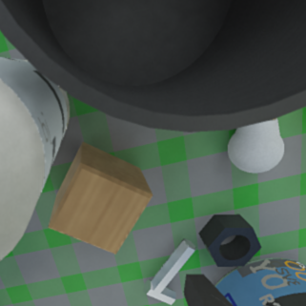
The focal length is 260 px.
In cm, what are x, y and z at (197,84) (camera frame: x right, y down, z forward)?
(1.3, -2.2, 9.2)

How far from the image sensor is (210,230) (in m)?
0.16

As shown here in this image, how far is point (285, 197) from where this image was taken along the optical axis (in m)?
0.17

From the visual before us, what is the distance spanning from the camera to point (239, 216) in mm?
163

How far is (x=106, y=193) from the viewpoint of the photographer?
105 millimetres

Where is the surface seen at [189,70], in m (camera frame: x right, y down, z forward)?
(0.014, -0.036, 0.120)

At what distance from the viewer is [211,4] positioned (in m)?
0.12

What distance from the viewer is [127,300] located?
170 millimetres

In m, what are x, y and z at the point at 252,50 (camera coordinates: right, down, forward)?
(0.029, -0.031, 0.090)

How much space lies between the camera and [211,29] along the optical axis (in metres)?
0.12

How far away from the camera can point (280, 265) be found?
0.17 meters

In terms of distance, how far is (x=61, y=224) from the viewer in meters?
0.10
